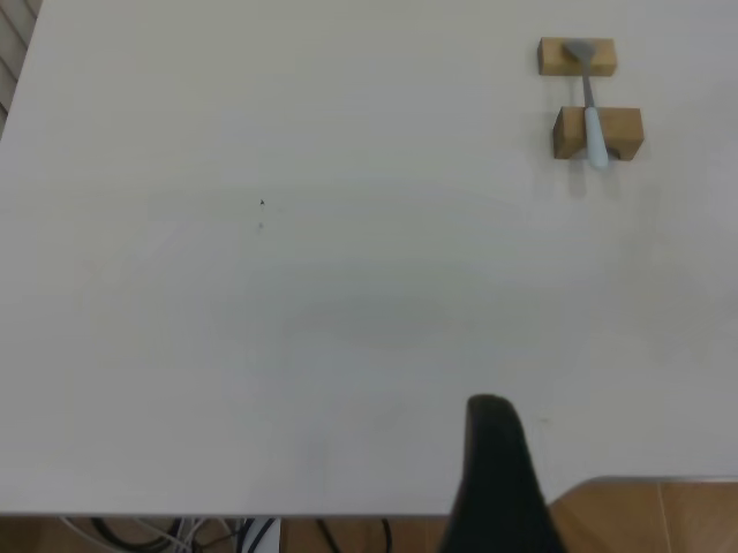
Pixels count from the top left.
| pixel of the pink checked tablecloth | not found |
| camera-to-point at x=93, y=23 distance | 635 millimeters |
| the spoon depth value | 540 millimeters |
